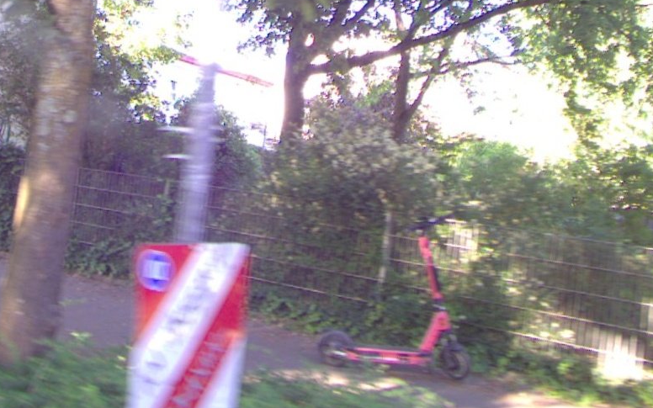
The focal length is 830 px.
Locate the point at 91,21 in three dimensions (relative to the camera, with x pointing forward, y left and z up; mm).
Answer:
(3672, 1081, 805)

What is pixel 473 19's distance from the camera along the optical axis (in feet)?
61.9

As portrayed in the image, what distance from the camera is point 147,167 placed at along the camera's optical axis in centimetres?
995

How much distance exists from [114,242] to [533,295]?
169 inches

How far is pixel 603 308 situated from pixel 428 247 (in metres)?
1.95

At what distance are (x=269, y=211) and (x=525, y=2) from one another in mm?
9738

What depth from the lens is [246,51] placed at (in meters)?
14.4

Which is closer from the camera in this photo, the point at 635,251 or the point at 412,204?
the point at 635,251

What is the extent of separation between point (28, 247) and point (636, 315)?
252 inches

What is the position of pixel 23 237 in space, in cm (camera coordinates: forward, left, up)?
(950, 357, -40)

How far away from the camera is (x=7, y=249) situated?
967cm

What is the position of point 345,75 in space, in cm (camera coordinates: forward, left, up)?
(1316, -29, 196)

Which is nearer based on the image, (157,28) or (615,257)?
(615,257)

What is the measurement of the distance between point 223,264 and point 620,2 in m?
8.45

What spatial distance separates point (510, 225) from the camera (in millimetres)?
8201

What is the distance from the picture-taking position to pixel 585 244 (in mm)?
7445

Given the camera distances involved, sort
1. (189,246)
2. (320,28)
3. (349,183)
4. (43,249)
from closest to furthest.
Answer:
(320,28)
(349,183)
(189,246)
(43,249)

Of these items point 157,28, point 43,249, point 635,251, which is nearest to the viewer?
point 635,251

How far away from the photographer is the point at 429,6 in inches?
659

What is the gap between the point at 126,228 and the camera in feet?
29.4

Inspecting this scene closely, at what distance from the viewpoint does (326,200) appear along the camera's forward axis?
7.88 metres

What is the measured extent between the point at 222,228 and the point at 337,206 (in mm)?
2847

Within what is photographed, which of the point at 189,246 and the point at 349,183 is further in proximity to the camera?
the point at 189,246
